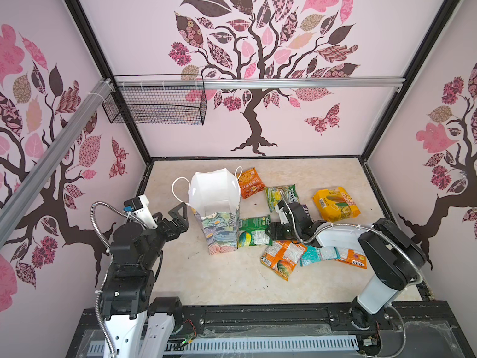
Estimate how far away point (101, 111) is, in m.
0.836
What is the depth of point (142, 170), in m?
1.231
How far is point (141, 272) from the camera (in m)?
0.481
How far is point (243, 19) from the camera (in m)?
0.780
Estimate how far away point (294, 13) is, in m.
0.772
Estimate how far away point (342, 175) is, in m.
1.166
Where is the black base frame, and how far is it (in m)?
(427, 329), 0.741 m
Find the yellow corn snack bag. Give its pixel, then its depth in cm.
(333, 203), 98.6 cm
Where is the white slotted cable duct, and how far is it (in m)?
(342, 341), 0.722 m
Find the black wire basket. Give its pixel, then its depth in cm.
(172, 104), 81.4 cm
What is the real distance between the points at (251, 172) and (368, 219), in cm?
57.2
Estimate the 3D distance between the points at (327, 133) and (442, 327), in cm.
87.5
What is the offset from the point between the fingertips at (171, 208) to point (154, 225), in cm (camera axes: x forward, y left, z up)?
-10.0, 1.0, -2.9
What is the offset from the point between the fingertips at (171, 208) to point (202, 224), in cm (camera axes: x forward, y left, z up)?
4.9, -8.0, -5.7
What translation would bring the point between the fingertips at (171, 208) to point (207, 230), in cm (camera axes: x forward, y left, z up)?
8.1, -9.1, -8.3
